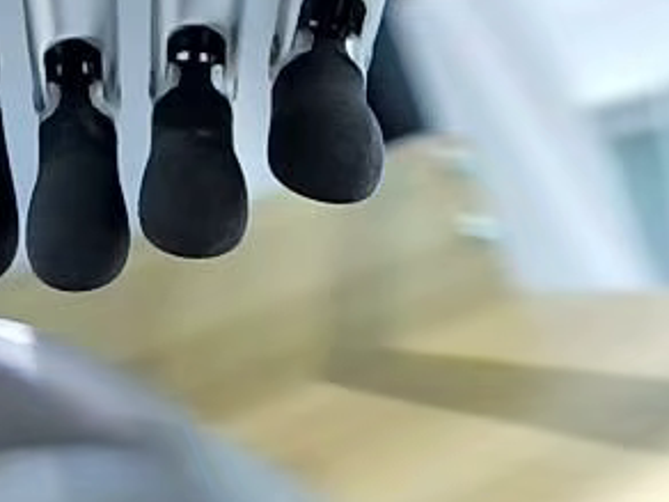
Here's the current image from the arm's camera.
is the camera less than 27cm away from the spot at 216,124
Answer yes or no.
Yes.
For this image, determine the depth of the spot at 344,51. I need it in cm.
12.7cm.
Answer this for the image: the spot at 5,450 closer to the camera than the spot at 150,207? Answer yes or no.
No.
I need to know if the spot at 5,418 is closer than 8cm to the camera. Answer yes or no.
No.
